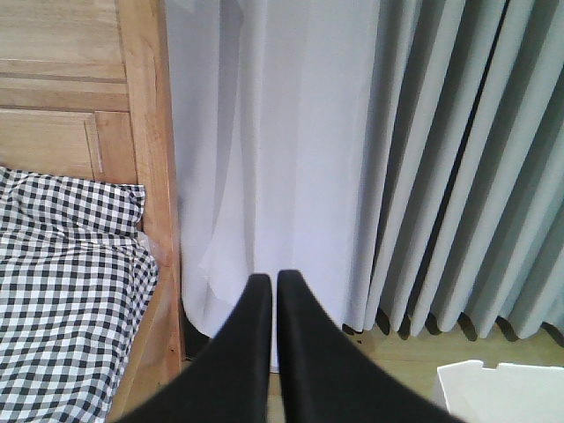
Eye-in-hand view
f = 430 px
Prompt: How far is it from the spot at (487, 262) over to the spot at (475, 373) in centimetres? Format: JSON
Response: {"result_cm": 65.4}

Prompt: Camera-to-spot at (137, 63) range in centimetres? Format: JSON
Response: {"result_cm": 75.3}

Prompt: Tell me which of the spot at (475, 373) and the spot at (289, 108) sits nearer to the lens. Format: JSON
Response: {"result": "spot at (475, 373)"}

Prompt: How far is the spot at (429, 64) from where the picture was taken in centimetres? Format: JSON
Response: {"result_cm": 94.0}

